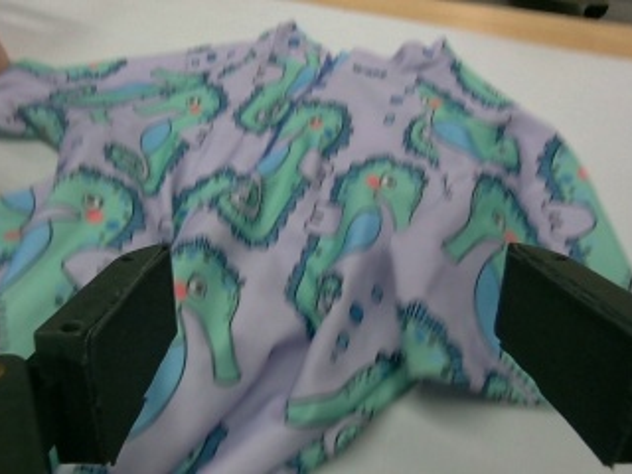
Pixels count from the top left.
Please report the distance between the lens and the cloth @ 307,198. [mm] -> 233 mm
Tell which is farther away: point 502,228 or point 615,172. -> point 615,172
closer to camera: point 99,453 or point 52,95? -> point 99,453
Between point 490,52 and point 557,115, which is further from where the shot was taken? -> point 490,52
please estimate depth for point 496,76
[mm] -> 296 mm
How distant is the cloth @ 307,198 from point 557,115 (mm)? -> 163 mm
